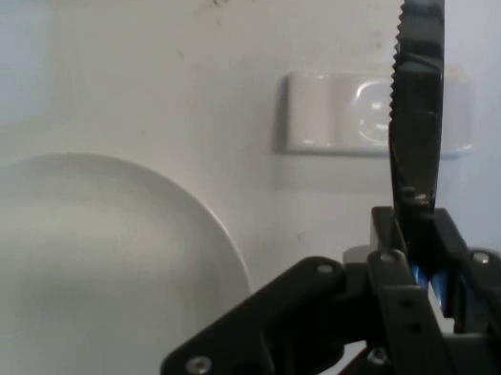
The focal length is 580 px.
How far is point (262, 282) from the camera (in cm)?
33.0
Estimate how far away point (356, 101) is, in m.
0.321
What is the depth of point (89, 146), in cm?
32.0
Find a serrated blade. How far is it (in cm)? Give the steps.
Position in the image: (420, 99)
Opposite edges: (394, 65), (444, 68)
Span in pixels = √((444 − 394)² + (68 − 65)²) = 50 px
Physical span ≈ 1.5 cm
Depth = focal length × physical span ÷ span in pixels = 580 × 1.5 ÷ 50 = 17.4 cm
